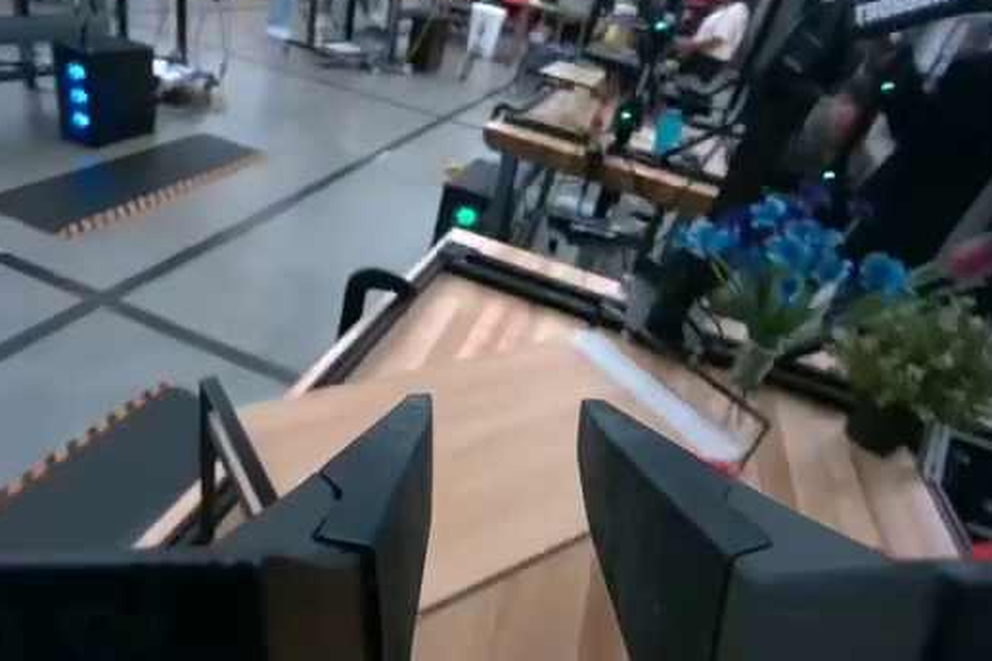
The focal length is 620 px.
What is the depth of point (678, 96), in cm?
287.8
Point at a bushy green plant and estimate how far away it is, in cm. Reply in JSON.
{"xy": [925, 355], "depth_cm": 73.4}
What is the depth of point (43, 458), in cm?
160.7
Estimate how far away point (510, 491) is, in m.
0.439
